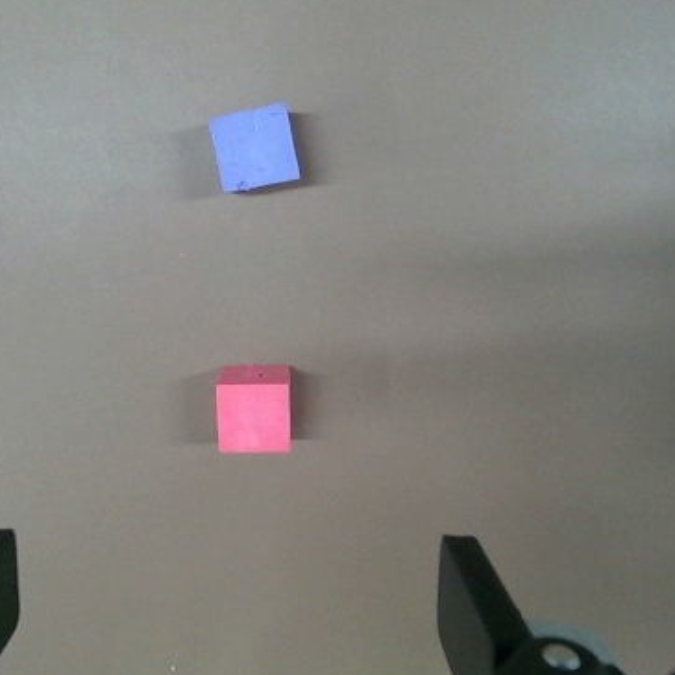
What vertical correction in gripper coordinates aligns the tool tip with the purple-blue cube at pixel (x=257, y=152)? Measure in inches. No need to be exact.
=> up 6
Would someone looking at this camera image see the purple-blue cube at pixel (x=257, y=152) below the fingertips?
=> no
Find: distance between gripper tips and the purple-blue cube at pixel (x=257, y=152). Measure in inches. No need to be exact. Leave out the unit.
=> 17
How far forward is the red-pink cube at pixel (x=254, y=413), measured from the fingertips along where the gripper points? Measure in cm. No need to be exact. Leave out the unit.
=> 42
